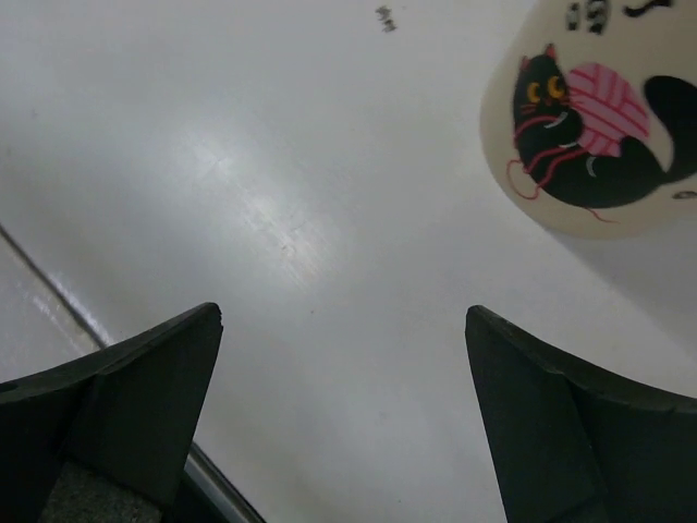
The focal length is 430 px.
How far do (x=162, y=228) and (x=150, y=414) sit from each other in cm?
29.6

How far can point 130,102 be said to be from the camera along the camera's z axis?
0.385 meters

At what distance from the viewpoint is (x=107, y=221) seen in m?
0.363

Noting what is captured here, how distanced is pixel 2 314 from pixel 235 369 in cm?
19.5

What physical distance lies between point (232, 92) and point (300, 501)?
35.3 cm

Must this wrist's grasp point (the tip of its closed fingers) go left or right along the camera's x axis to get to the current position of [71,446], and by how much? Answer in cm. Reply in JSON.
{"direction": "left", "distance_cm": 4.4}

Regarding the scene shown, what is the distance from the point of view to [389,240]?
1.209 ft

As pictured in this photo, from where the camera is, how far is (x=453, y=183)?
1.248 feet

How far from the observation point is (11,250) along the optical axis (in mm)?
355

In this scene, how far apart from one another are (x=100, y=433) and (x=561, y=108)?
290mm

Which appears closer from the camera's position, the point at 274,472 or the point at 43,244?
the point at 274,472

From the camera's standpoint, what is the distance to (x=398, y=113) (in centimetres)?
39.2

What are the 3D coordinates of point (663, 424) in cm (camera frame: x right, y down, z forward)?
(3.8, 2.1, 5.2)

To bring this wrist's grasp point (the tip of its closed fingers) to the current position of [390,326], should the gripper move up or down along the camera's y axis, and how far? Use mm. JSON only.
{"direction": "down", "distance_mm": 37}

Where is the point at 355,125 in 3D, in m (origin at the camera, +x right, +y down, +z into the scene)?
(-0.002, -0.120, 0.388)

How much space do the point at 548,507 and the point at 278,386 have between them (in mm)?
281

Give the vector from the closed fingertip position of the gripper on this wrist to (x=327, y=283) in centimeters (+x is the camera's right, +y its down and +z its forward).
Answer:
(-2.0, 0.2, 21.0)

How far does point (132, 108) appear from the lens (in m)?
0.385

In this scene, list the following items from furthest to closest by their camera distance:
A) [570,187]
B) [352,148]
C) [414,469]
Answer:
[352,148], [414,469], [570,187]

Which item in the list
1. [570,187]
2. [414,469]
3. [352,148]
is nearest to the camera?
[570,187]

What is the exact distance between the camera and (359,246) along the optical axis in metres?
0.366

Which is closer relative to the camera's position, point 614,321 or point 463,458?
point 463,458

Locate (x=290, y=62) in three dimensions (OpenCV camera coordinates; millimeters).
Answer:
(-64, -184, 399)

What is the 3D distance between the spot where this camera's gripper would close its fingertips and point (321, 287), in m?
0.211

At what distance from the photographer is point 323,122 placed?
0.388 meters

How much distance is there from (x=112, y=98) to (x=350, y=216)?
0.797 ft

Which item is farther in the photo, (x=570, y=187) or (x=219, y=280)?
(x=219, y=280)
